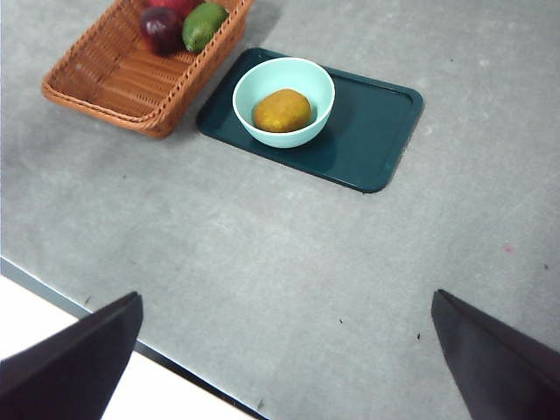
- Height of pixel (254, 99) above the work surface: 39 mm
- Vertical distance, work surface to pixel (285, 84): 34 mm
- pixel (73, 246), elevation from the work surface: 0 mm
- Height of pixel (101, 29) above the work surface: 58 mm
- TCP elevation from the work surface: 281 mm
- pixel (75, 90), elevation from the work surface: 31 mm
